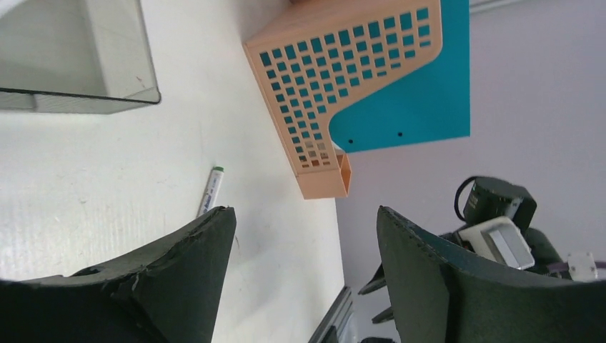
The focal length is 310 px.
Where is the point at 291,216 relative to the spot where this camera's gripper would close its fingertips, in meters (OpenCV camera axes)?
(-0.027, 0.058, 0.419)

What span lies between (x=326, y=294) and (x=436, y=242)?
2.111 ft

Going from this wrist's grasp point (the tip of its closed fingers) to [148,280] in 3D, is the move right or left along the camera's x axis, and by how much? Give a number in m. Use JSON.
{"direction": "left", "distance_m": 0.035}

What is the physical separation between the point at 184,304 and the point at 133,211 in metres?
0.20

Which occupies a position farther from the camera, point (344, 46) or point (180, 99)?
point (344, 46)

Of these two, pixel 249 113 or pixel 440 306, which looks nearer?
pixel 440 306

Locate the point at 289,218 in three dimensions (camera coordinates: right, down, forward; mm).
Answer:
(-33, 77, 558)

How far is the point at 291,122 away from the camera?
0.53m

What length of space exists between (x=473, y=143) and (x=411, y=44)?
49.3cm

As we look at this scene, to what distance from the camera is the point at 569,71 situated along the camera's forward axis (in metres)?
0.73

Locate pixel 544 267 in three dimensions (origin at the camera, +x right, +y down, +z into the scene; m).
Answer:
(0.280, 0.109, 0.362)

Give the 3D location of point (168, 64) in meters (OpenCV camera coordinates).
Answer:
(-0.144, -0.114, 0.319)

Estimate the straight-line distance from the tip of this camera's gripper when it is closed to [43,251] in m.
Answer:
0.17

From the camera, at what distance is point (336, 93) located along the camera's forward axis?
48.4 centimetres

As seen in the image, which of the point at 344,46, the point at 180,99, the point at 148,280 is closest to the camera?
the point at 148,280

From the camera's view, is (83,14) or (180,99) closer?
(83,14)

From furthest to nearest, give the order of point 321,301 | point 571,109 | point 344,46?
point 571,109 > point 321,301 > point 344,46

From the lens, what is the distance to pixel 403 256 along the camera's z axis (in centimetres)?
10.7

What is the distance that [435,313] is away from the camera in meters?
0.08

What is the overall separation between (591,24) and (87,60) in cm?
98.9

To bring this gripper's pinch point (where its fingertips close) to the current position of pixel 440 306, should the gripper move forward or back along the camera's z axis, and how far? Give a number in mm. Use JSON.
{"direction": "back", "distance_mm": 72}

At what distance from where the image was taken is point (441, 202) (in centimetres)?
83.6

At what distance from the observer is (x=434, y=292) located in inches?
3.17

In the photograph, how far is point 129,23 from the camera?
0.28 m

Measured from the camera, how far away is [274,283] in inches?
18.70

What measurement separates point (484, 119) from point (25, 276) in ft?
2.95

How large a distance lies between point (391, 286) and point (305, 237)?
508mm
